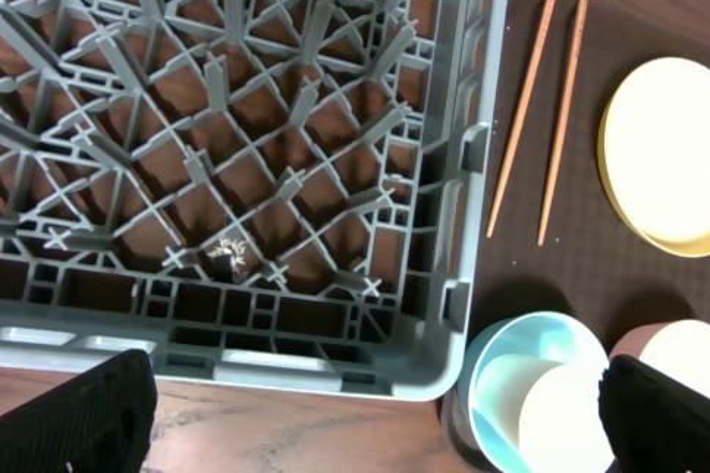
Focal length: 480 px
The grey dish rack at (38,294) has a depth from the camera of 290 millimetres.
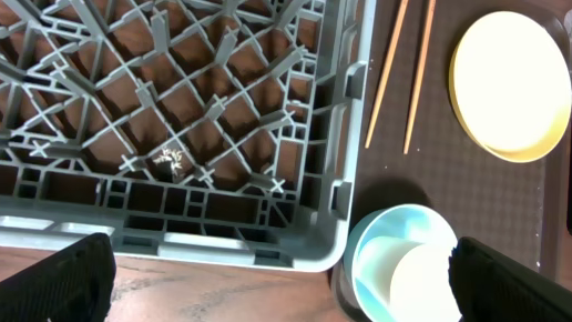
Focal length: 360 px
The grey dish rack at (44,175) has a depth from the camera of 292 millimetres.
